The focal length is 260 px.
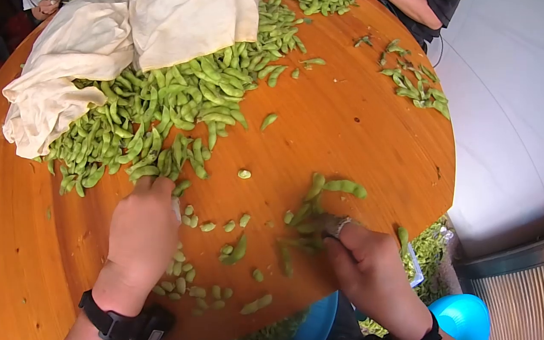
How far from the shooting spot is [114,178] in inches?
13.20

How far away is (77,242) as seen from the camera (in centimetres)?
29.2

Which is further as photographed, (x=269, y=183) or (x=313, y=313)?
(x=313, y=313)

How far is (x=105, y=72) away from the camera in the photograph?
11.93 inches

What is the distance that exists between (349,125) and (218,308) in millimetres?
305

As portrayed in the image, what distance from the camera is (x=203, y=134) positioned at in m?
0.36

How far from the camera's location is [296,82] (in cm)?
40.3

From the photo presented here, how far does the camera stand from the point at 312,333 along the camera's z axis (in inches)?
16.00

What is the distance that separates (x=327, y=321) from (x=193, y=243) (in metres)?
0.28

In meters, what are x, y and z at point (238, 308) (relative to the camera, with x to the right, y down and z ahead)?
(-0.035, 0.160, 0.272)

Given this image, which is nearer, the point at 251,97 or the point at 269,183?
the point at 269,183

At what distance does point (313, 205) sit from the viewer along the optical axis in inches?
12.64

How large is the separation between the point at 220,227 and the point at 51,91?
12.50 inches

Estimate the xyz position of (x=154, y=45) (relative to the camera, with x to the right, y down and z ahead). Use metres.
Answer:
(-0.161, -0.179, 0.313)

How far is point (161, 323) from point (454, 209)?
1.42 metres

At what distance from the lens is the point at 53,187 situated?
0.32 metres

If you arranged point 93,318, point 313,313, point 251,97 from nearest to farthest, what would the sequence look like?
point 93,318
point 251,97
point 313,313

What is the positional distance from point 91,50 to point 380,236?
1.435 feet

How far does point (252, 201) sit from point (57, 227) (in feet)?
1.01

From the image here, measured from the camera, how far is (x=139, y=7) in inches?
12.86

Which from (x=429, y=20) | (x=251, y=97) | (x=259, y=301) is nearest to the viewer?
(x=259, y=301)

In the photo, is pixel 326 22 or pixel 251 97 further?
pixel 326 22

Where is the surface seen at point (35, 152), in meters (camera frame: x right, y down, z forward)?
(-0.397, -0.033, 0.309)
